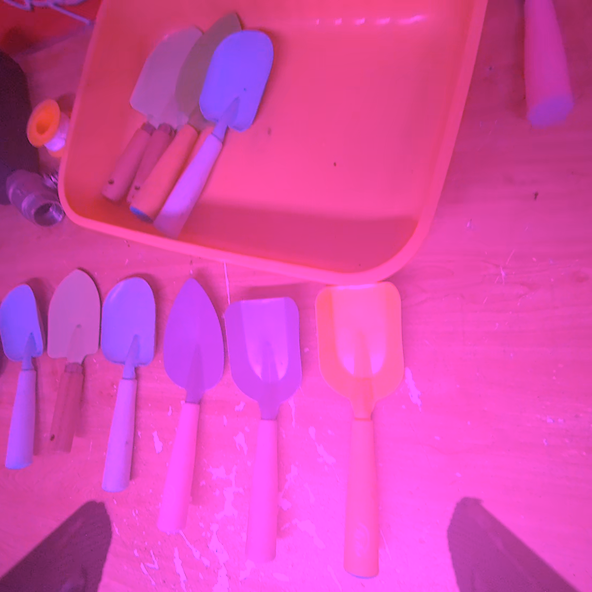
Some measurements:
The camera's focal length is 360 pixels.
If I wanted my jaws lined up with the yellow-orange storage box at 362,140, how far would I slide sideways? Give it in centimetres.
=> Right by 7.0 centimeters.
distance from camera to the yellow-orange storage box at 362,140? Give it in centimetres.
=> 32.3 centimeters.
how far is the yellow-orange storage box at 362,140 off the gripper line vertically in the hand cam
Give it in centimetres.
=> Up by 7.4 centimeters.
